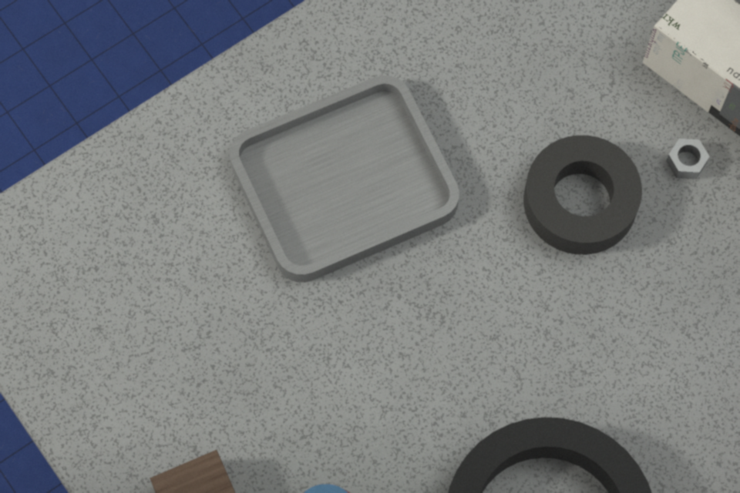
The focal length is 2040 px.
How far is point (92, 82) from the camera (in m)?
2.03
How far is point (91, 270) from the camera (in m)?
1.09
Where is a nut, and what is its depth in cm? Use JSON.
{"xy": [692, 149], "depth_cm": 111.4}
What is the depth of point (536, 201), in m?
1.09
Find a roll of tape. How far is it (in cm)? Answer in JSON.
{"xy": [593, 164], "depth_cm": 109.9}
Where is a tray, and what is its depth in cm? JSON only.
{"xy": [344, 178], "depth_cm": 110.9}
